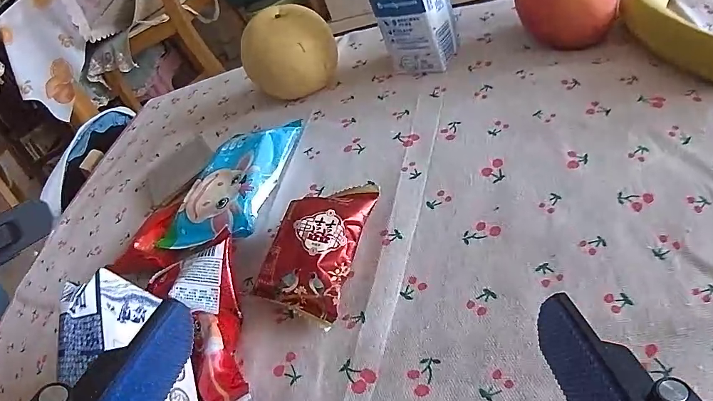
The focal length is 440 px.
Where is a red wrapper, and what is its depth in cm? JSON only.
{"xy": [308, 260], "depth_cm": 20.3}
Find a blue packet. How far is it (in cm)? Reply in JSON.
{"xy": [233, 186], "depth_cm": 26.7}
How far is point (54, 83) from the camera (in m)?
1.120
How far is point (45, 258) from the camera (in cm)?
35.0
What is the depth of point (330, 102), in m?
0.344
